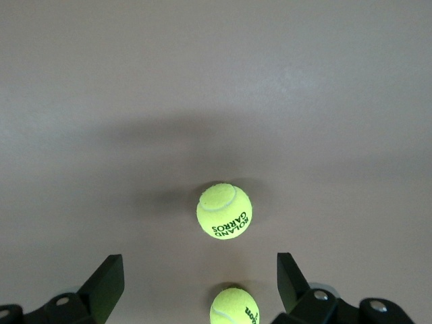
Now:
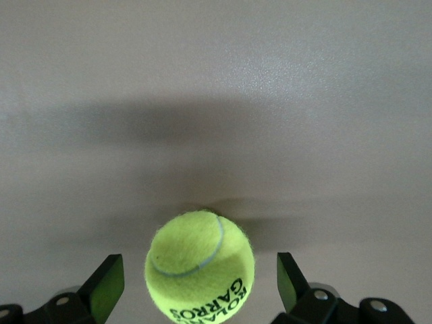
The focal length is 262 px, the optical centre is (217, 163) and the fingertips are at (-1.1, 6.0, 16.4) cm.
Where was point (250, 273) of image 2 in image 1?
[249, 211]
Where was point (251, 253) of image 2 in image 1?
[250, 202]
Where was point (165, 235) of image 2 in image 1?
[208, 193]
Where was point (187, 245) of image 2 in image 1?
[219, 196]
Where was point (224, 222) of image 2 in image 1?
[236, 188]
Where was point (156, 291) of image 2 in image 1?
[205, 219]
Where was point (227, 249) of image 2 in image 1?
[238, 199]
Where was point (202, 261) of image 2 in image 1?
[227, 203]
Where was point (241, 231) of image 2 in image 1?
[244, 192]
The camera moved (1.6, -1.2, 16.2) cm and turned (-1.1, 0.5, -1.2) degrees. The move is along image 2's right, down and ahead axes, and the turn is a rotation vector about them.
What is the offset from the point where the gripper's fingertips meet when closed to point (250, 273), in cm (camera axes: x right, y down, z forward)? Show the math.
Same point in image 1: (249, 211)
Lens distortion: small
With the camera's turn undone = (249, 211) rotated by (1.1, -0.5, 1.2) degrees = (246, 206)
Disparity in y = 206 - 273 = -67 px
Pixels from centre = 206 - 163 = 43 px
Depth = (focal length × move down - pixels from centre × move ahead) / disparity = (262 × (-1.2) - 43 × 16.2) / (-67) = (-314.4 - 696.6) / (-67) = -1011 / (-67) = 15.1 cm
Right of the camera = (x - centre x) × depth / focal length = (250 - 217) × 15.1 / 262 = 1.9 cm
Down from the camera = (y - centre y) × depth / focal length = (273 - 163) × 15.1 / 262 = 6.3 cm
Offset = (right, down, depth) - fingertips = (1.9, 6.3, 15.1) - (-1.1, 6.0, 16.4) = (3.0, 0.3, -1.3) cm
If I closed now, would that point be between the fingertips? maybe
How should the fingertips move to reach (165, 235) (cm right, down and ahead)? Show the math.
Same point in image 1: (208, 193)
Lens distortion: small
With the camera's turn undone = (208, 193) rotated by (1.1, -0.5, 1.2) degrees = (205, 188)
Disparity in y = 188 - 235 = -47 px
Pixels from centre = 188 - 163 = 25 px
Depth = (focal length × move down - pixels from centre × move ahead) / disparity = (262 × (-1.2) - 25 × 16.2) / (-47) = (-314.4 - 405) / (-47) = -719.4 / (-47) = 15.3 cm
Right of the camera = (x - centre x) × depth / focal length = (165 - 217) × 15.3 / 262 = -3.0 cm
Down from the camera = (y - centre y) × depth / focal length = (235 - 163) × 15.3 / 262 = 4.2 cm
Offset = (right, down, depth) - fingertips = (-3.0, 4.2, 15.3) - (-1.1, 6.0, 16.4) = (-1.9, -1.8, -1.1) cm
If I closed now, would that point be between the fingertips? no
